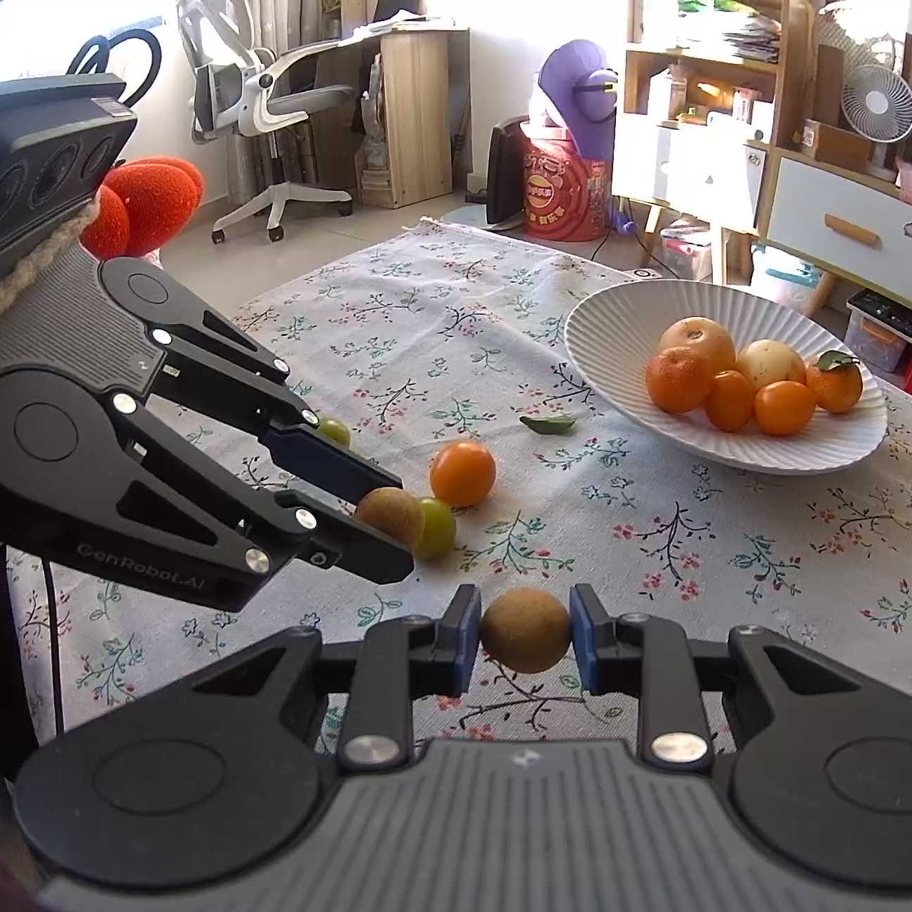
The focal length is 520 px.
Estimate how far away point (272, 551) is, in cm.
12.8
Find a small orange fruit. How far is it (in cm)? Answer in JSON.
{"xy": [783, 407], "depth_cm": 26.5}
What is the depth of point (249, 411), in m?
0.162
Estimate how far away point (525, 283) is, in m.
0.458
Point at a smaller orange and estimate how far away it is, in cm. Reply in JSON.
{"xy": [678, 374], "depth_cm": 26.9}
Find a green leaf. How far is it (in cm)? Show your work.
Pixel: (557, 422)
Edges: (524, 424), (574, 424)
Apparent size = 574 - 524 = 50 px
Real size: about 3.0 cm
Distance = focal length * real size / apparent size = 520 * 3.0 / 50 = 31.2 cm
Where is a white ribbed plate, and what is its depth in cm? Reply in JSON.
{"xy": [612, 334], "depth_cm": 33.0}
